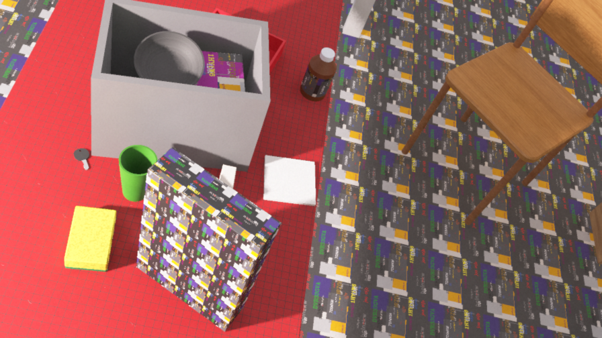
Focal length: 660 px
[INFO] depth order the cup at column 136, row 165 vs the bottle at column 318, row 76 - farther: The bottle.
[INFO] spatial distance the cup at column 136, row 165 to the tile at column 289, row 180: 0.3 m.
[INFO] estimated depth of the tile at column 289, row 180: 1.3 m.
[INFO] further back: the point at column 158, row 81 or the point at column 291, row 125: The point at column 291, row 125.
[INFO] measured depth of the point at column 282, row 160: 1.4 m.
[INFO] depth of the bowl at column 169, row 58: 1.2 m.
